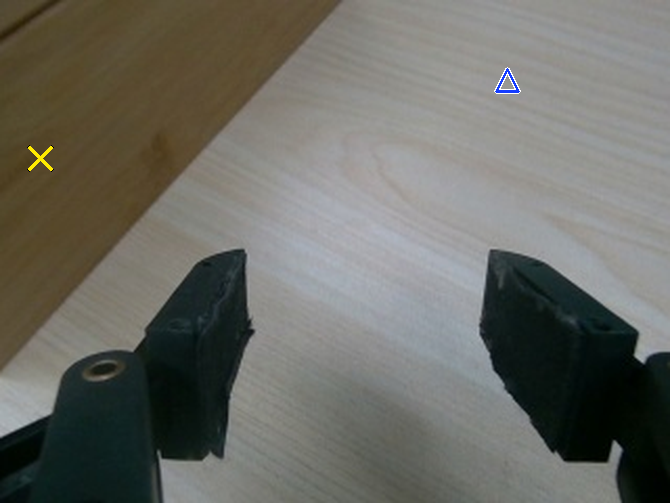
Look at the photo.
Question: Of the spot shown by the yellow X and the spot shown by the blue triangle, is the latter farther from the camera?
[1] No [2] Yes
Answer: [2] Yes

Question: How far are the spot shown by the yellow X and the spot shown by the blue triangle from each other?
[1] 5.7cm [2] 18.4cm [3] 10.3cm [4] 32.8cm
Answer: [2] 18.4cm

